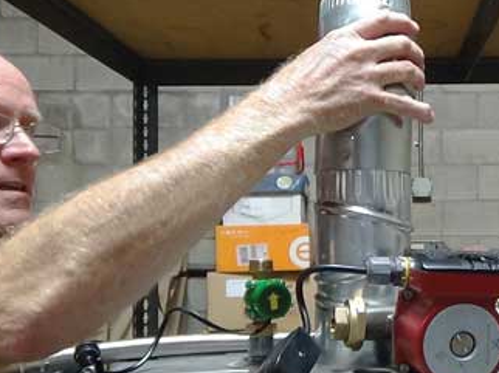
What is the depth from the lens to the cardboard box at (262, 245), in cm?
200.4
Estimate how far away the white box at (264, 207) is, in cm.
202.7
